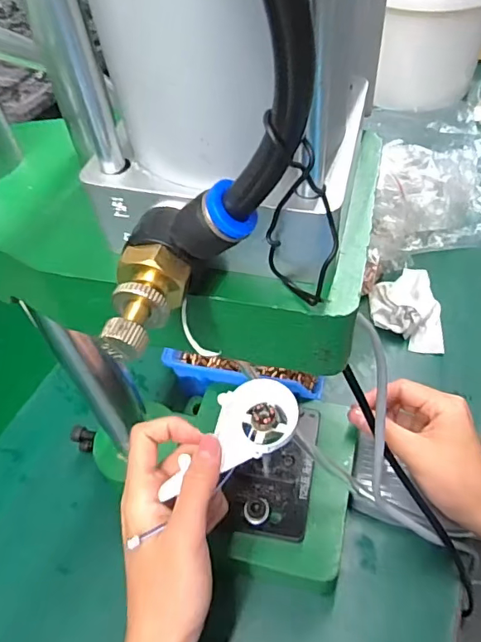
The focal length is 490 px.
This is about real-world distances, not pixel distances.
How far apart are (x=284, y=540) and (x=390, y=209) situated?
1.140 ft

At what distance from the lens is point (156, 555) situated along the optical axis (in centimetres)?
26.0

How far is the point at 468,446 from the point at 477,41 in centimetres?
62.3

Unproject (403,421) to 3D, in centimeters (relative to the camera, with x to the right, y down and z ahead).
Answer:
(13.1, 8.0, 39.5)

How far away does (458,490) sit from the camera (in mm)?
328

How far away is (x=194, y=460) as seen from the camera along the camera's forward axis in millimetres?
279

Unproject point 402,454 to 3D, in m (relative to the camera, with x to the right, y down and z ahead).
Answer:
(0.114, 0.093, 0.346)

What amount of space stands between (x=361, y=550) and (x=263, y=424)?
145mm

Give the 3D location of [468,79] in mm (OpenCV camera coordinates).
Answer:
(358, -377, 732)

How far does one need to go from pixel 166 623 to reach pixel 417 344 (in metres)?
0.334

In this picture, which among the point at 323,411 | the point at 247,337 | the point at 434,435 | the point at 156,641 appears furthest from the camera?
the point at 323,411

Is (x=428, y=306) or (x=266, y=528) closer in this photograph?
(x=266, y=528)

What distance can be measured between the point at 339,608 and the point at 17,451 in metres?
0.287

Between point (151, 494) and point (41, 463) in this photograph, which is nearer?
point (151, 494)

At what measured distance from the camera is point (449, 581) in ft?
1.137

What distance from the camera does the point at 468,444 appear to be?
0.335m

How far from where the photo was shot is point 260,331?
15.4cm

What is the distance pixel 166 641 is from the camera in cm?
25.1

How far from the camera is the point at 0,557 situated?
397mm

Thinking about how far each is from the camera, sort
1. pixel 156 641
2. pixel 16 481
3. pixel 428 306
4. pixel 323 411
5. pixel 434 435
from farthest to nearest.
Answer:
1. pixel 428 306
2. pixel 16 481
3. pixel 323 411
4. pixel 434 435
5. pixel 156 641

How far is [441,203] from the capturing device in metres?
0.533

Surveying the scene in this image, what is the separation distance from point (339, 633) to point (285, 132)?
359mm

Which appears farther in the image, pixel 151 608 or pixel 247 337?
pixel 151 608
